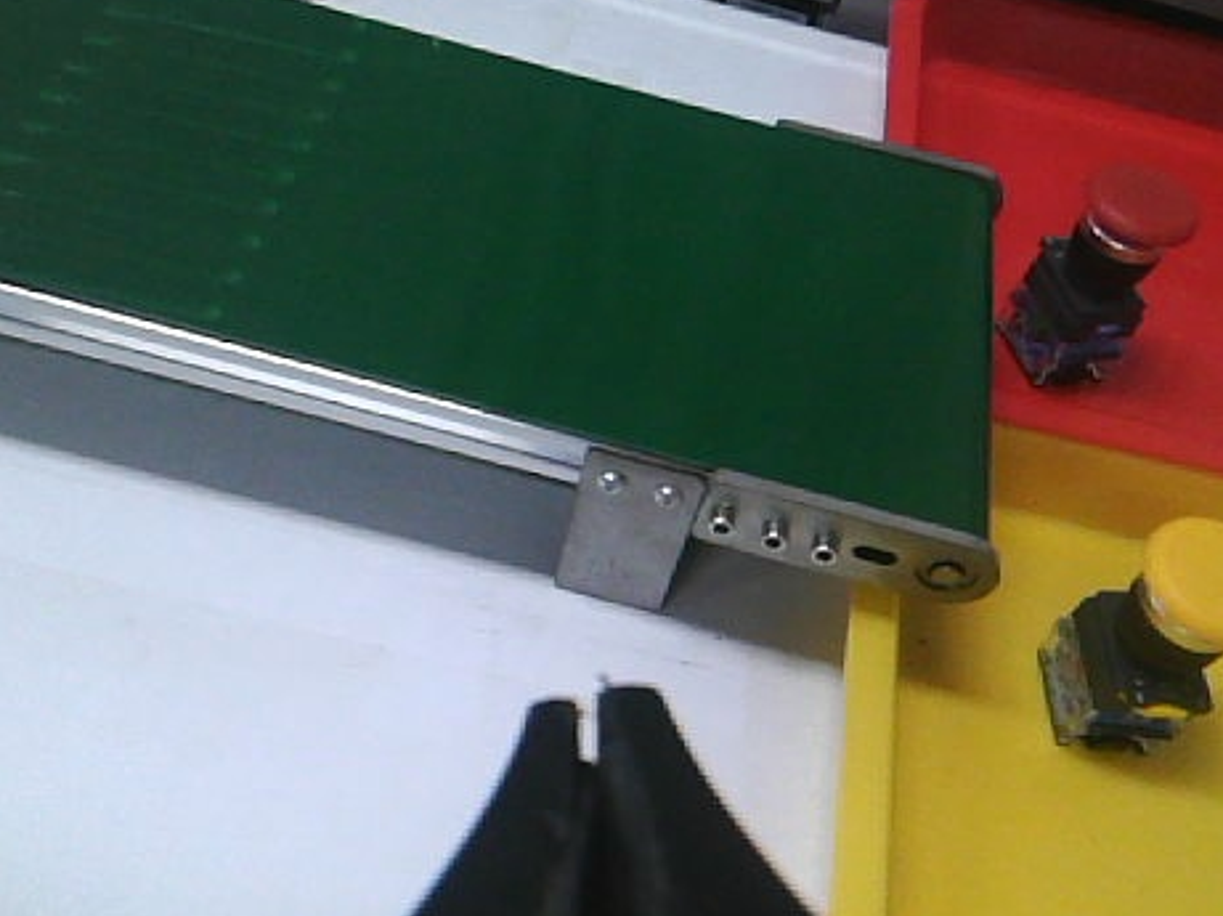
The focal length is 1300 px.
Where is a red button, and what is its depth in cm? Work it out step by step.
Pixel: (1150, 211)
Opposite edges: (1089, 207), (1197, 207)
Size in pixels = 1197 - 1089 = 108 px
True size ≈ 3.5 cm
Distance = focal length * true size / size in pixels = 1300 * 3.5 / 108 = 42.1 cm
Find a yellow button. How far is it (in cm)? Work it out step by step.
Pixel: (1213, 582)
Opposite edges: (1216, 521), (1216, 651)
Size in pixels = 651 - 521 = 130 px
True size ≈ 3.6 cm
Distance = focal length * true size / size in pixels = 1300 * 3.6 / 130 = 36.0 cm
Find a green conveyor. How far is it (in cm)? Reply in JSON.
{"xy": [51, 139], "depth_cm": 38.0}
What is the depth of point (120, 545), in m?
0.39
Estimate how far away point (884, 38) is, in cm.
59.5
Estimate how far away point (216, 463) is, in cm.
40.8
